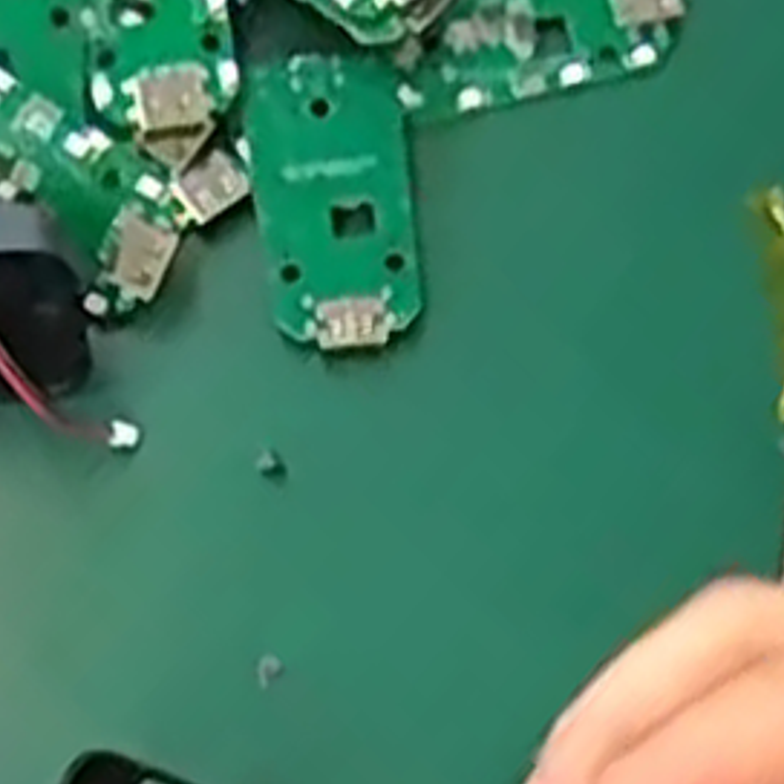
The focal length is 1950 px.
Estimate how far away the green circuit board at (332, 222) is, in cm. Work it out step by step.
Edges: (317, 54), (347, 352)
Physical size ≈ 6.0 cm
Size in the image = sqrt((347 - 317)^2 + (352 - 54)^2) = 300 px
Depth = focal length * physical size / size in the image = 1950 * 6.0 / 300 = 39.0 cm
